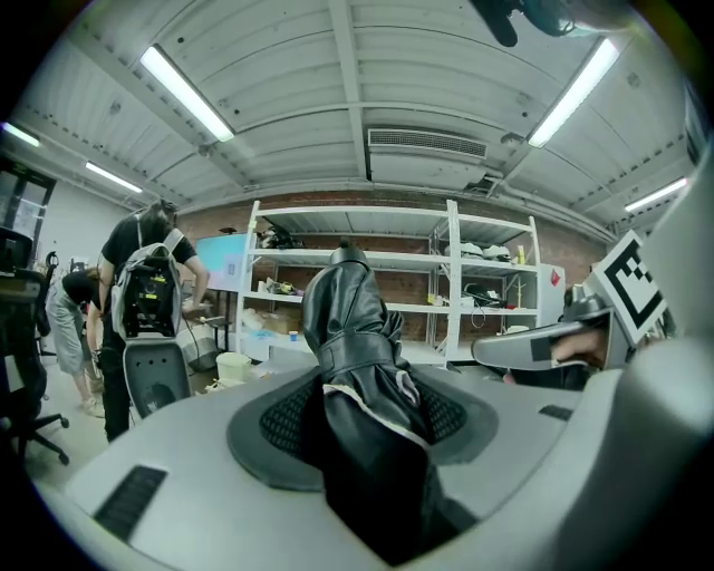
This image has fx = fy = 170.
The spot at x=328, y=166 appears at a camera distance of 2.10 meters.
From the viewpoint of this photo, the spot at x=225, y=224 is 2.28 meters away.
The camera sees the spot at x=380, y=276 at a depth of 1.99 meters.
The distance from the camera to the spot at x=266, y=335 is 1.42 meters.
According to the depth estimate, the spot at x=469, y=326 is 1.82 meters from the camera.
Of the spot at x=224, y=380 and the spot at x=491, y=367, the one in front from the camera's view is the spot at x=491, y=367.
